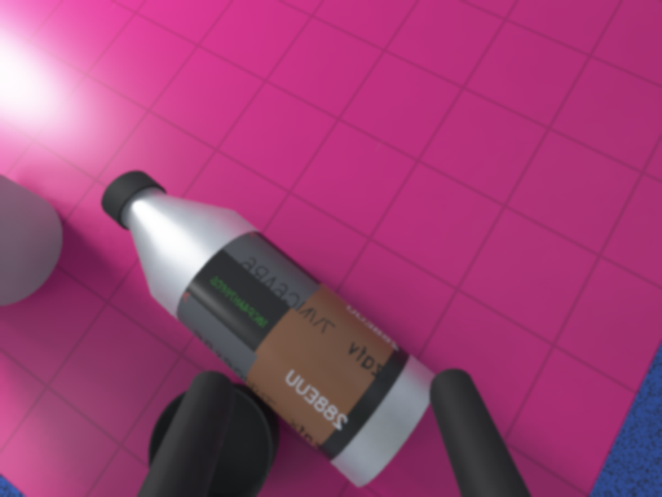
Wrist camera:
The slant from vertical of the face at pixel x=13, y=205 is 5 deg.
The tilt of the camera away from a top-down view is 14 deg.
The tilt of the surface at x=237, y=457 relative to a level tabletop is 0 deg.
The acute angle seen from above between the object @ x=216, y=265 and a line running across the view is 39 deg.
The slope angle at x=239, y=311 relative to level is 6 deg.
